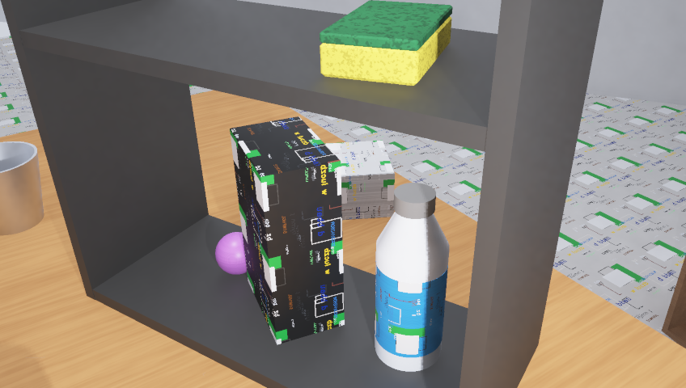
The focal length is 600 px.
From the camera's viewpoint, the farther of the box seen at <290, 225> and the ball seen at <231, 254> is the ball.
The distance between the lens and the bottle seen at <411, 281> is 44 centimetres.
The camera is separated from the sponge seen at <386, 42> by 32 centimetres.
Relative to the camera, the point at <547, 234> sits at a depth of 42 centimetres.
